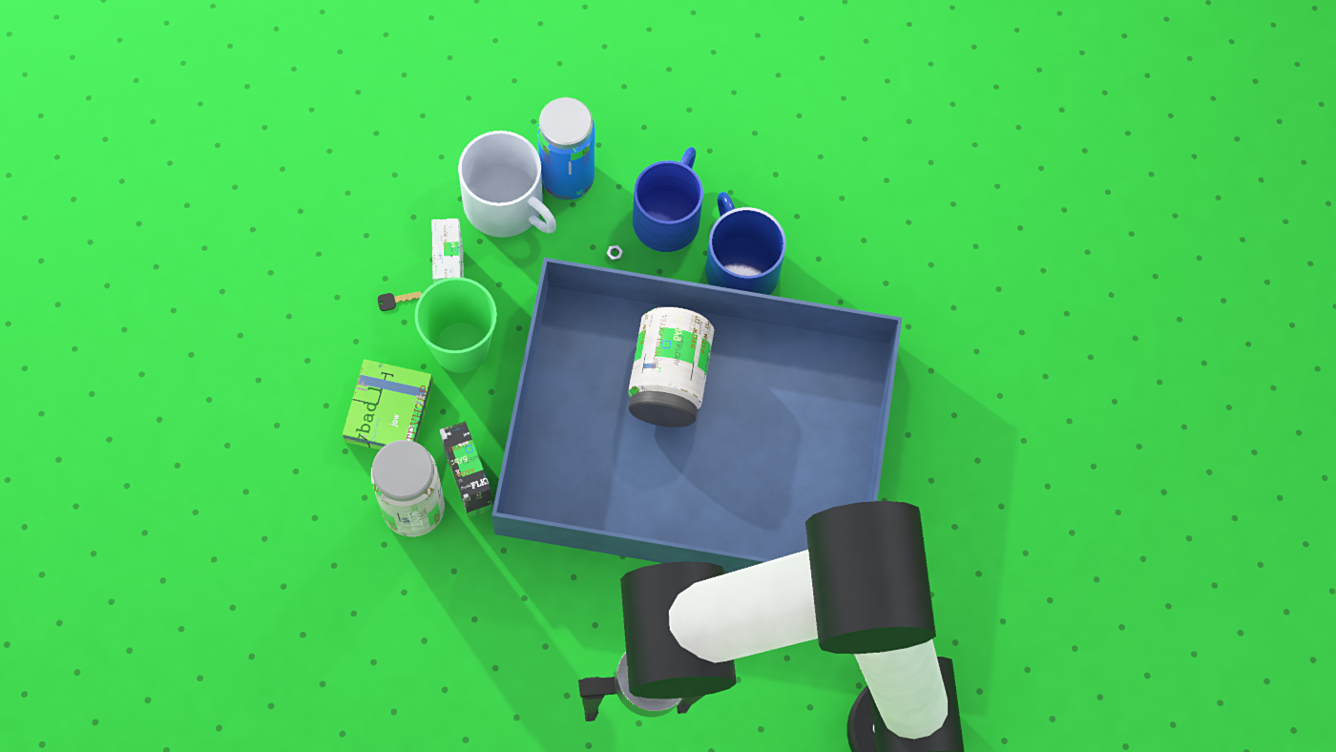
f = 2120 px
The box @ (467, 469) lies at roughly 2.25 meters from the camera.
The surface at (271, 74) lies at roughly 2.49 meters from the camera.
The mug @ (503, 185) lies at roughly 2.44 meters from the camera.
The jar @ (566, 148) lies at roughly 2.32 meters from the camera.
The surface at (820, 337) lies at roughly 2.40 meters from the camera.
